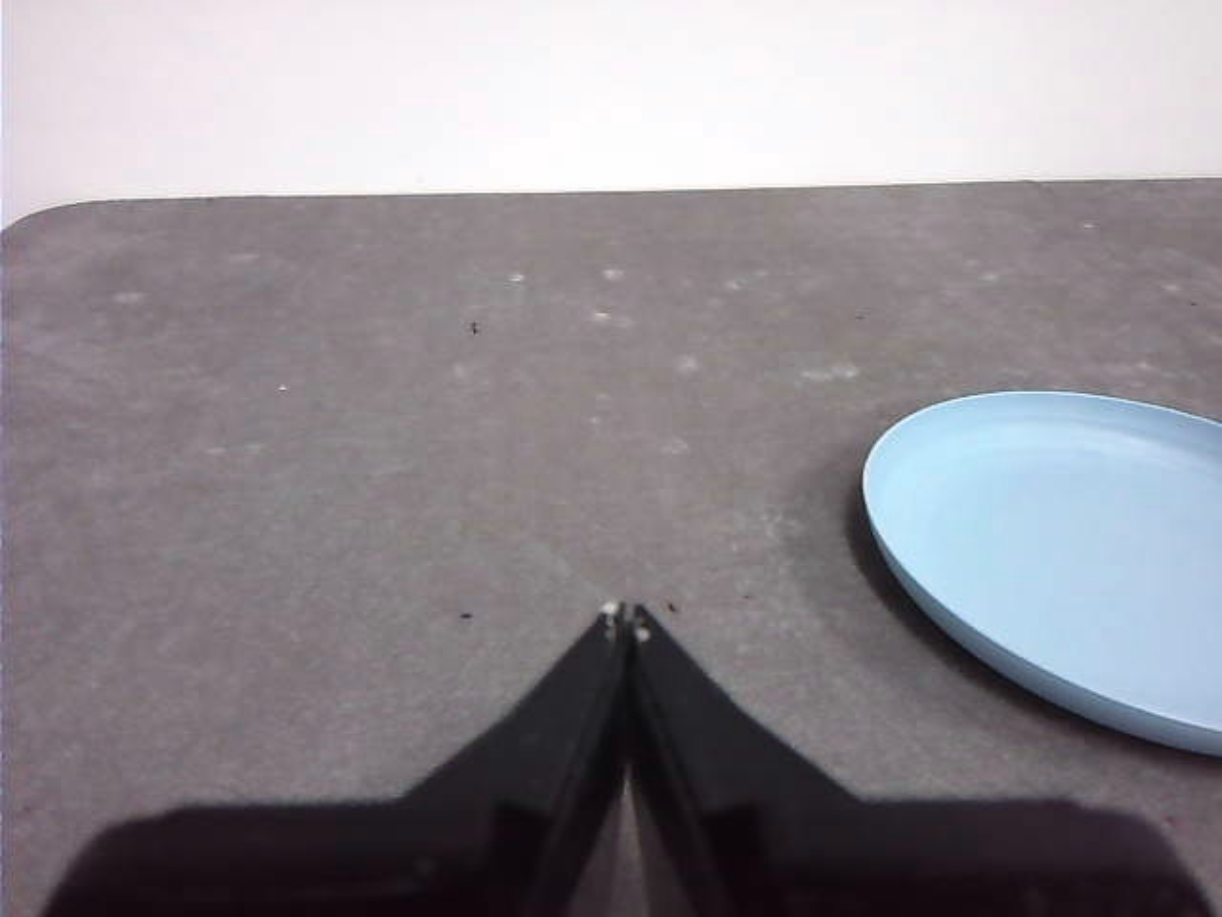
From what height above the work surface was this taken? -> ~21.2 centimetres
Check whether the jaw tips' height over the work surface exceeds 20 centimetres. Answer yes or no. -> no
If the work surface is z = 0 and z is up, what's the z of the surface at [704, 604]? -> ~0.0 centimetres
